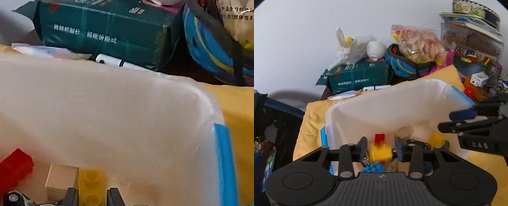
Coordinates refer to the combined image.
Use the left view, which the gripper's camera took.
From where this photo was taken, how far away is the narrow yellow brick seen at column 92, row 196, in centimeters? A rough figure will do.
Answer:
13
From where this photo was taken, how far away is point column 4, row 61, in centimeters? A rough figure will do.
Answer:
22
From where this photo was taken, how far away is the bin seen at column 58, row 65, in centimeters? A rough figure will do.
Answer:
22
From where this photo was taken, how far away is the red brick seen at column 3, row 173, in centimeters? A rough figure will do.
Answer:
26
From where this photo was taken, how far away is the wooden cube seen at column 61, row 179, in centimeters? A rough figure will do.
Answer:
25
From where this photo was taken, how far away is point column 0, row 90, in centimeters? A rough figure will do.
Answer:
24
